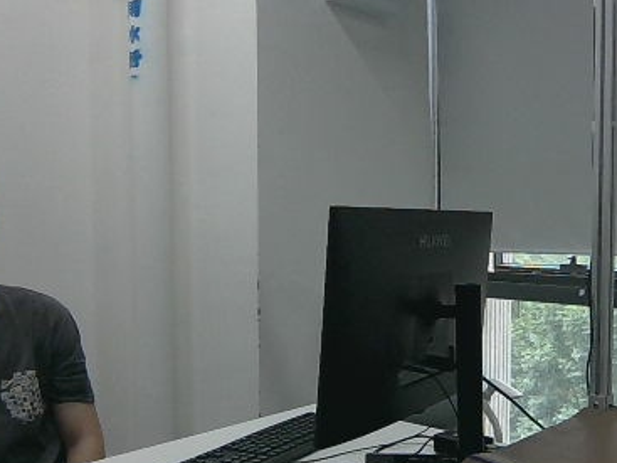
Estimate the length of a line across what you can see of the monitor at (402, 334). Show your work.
Actual span: about 32.1 cm
Endpoints: (399, 420), (408, 210)
Span in pixels = sqrt((408 - 399)^2 + (420 - 210)^2) = 210 px
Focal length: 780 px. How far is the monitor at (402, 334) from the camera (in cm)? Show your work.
Distance = focal length * actual span / span in pixels = 780 * 32.1 / 210 = 119.2 cm
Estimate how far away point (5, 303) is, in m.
1.49
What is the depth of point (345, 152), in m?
2.67
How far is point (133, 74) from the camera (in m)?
2.49
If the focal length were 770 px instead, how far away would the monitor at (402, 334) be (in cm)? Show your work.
Distance = focal length * actual span / span in pixels = 770 * 32.1 / 210 = 117.7 cm
